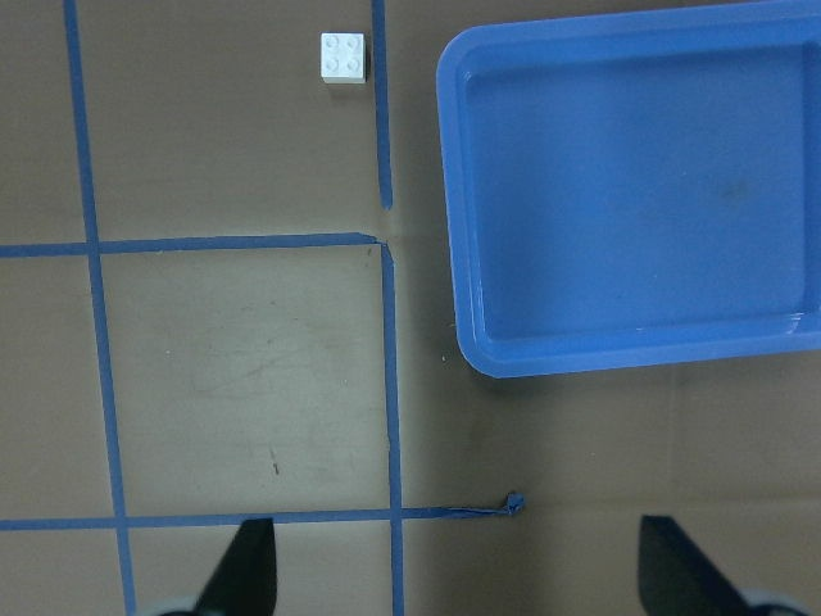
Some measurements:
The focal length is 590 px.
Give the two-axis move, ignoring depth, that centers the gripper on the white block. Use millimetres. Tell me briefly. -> You'd go 68 millimeters to the left and 221 millimeters up.
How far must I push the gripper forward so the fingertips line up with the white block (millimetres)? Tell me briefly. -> It's 316 millimeters.
